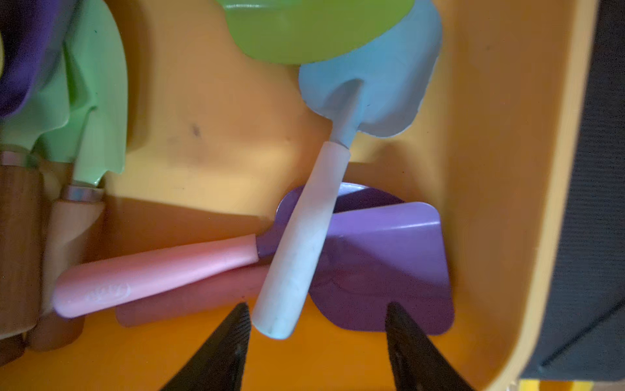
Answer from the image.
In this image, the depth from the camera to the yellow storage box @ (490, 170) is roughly eleven centimetres.
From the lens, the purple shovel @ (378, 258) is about thirteen centimetres away.
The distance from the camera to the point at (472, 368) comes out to ten centimetres.
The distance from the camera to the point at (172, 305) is thirteen centimetres.
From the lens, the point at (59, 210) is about twelve centimetres away.
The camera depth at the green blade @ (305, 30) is twelve centimetres.
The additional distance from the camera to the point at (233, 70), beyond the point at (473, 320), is two centimetres.
